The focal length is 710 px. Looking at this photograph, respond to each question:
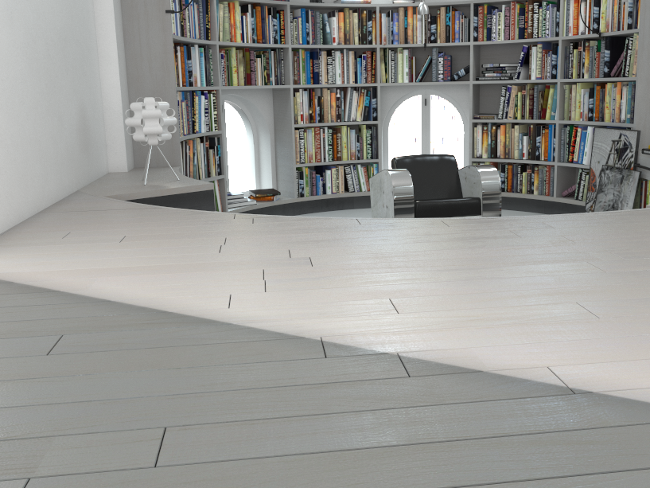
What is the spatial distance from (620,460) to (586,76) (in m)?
5.79

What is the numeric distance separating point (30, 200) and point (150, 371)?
2.20 m

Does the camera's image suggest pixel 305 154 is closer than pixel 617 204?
No

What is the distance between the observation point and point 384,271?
218 cm

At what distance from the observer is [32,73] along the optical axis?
136 inches

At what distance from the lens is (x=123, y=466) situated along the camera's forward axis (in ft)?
3.63

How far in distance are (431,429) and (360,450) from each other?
137 mm

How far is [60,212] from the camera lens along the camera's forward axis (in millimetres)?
3435

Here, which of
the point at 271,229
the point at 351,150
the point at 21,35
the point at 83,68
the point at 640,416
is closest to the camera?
the point at 640,416

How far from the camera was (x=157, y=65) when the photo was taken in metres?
5.20

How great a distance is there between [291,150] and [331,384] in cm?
572

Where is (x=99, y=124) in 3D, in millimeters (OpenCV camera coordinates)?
(-1529, -812, 4848)

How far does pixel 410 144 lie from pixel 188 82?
2698 cm

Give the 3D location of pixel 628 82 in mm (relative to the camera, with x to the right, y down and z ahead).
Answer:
(2534, -1347, 5750)

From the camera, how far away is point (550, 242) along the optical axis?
8.21 ft

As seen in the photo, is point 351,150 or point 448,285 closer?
point 448,285

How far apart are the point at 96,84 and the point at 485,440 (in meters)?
4.32

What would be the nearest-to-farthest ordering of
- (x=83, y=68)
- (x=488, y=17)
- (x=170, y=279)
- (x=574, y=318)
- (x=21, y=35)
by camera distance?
(x=574, y=318)
(x=170, y=279)
(x=21, y=35)
(x=83, y=68)
(x=488, y=17)

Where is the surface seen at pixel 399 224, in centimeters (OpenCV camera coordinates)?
(31, -8, 290)

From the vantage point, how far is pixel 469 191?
530 cm

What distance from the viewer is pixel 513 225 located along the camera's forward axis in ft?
9.23

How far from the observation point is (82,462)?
113cm

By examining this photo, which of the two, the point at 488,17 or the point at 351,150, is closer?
the point at 488,17
